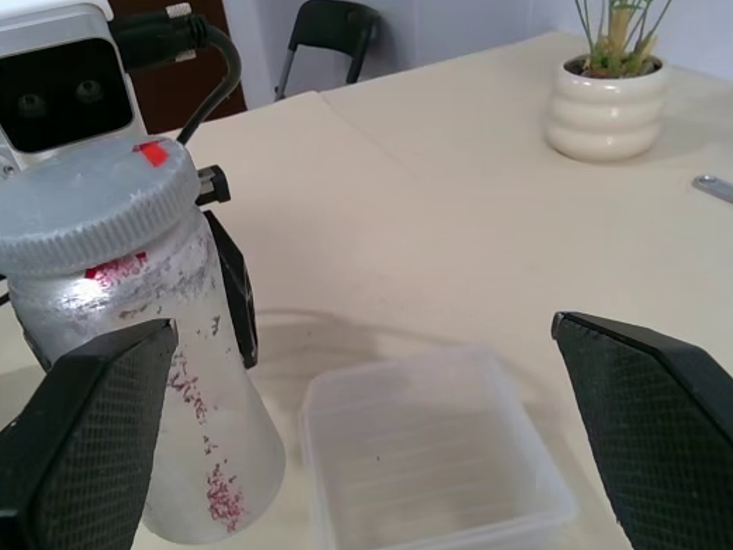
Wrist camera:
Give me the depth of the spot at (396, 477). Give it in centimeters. 27.7cm
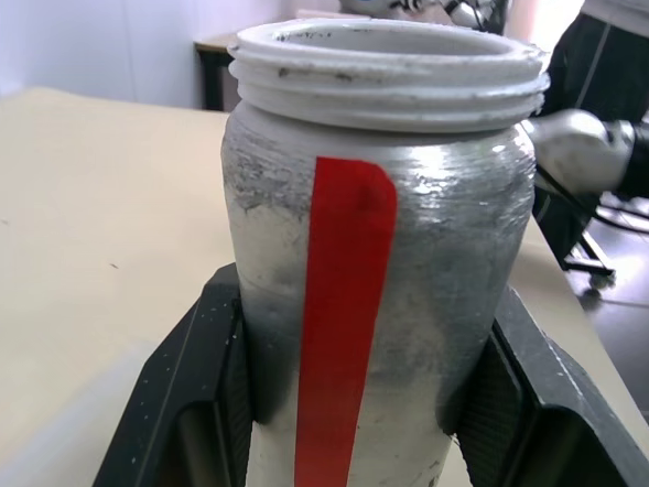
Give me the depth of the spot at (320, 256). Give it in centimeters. 5.6cm
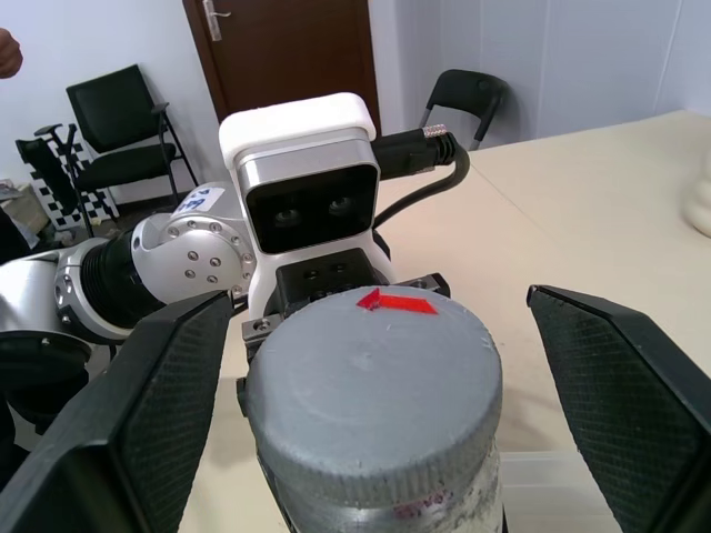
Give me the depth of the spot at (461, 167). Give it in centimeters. 17.4cm
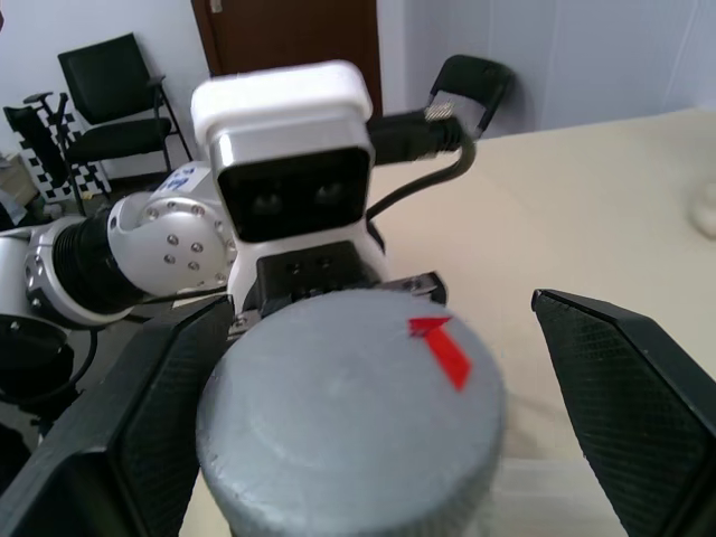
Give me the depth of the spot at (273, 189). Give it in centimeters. 12.0cm
